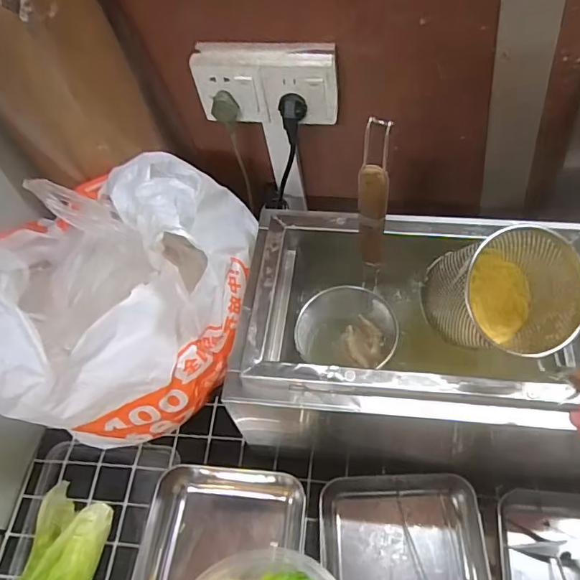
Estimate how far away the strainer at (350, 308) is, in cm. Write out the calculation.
Endpoints: (369, 118), (367, 369)
True size ≈ 26.7 cm
Size in the image = √((369 - 367)² + (369 - 118)²) = 251 px
Focal length ≈ 500 px
Distance = focal length × true size / size in the image = 500 × 26.7 / 251 = 53.2 cm
